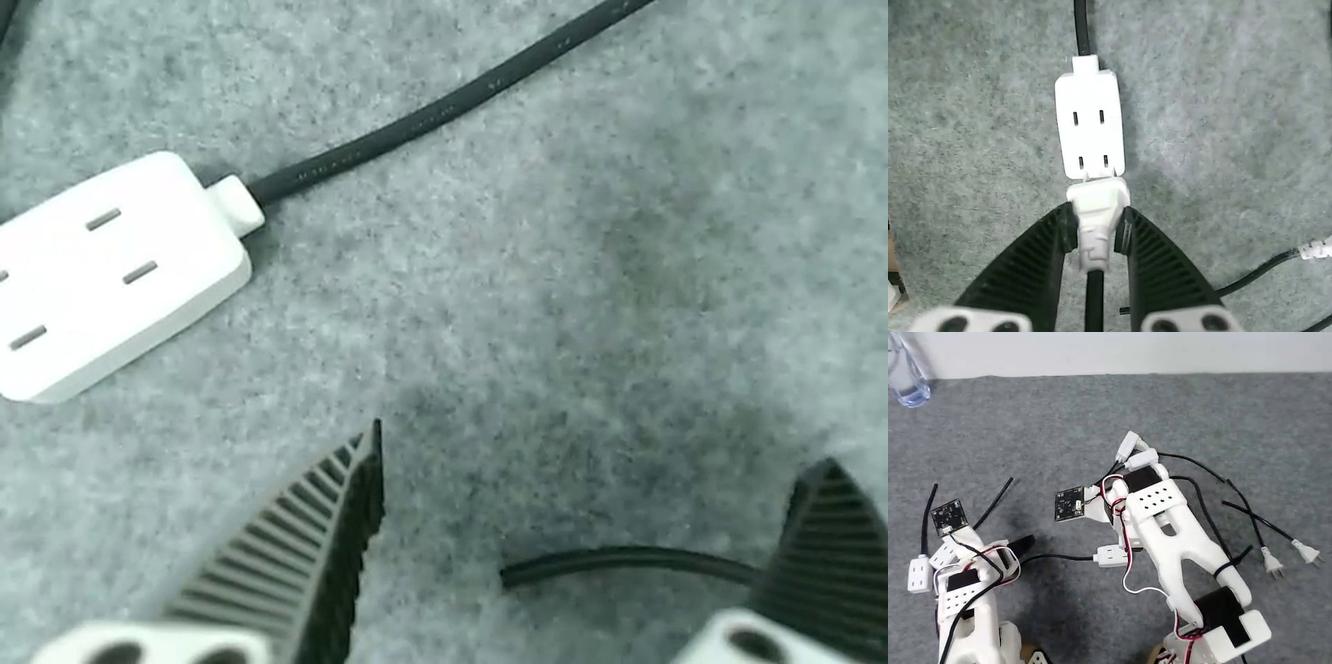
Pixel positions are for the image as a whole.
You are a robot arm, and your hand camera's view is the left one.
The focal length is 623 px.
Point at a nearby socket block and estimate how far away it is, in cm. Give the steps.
Position in the image: (111, 276)
Endpoints: (68, 189), (154, 346)
Apparent span = sqrt((154 - 68)**2 + (346 - 189)**2) = 179 px
Actual span ~ 3.3 cm
Distance = focal length * actual span / apparent span = 623 * 3.3 / 179 = 11.5 cm
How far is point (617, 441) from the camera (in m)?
0.144
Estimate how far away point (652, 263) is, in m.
0.148
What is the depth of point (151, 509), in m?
0.132
